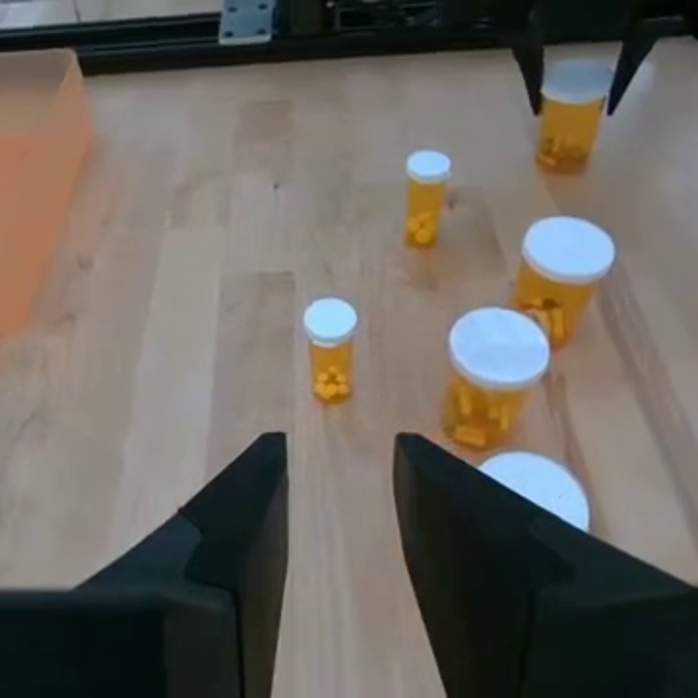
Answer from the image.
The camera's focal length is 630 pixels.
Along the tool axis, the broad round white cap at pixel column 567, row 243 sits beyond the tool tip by 23.1 cm.
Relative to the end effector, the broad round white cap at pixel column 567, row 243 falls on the right.
